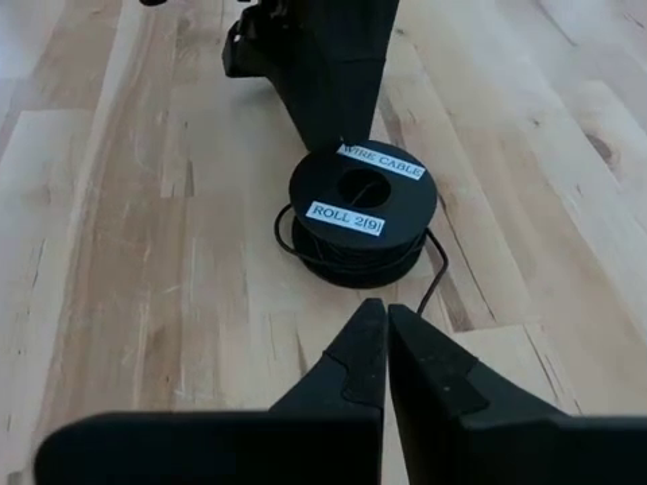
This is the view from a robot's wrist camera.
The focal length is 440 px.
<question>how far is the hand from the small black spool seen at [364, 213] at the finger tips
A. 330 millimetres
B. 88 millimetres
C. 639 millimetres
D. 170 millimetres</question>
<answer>B.</answer>
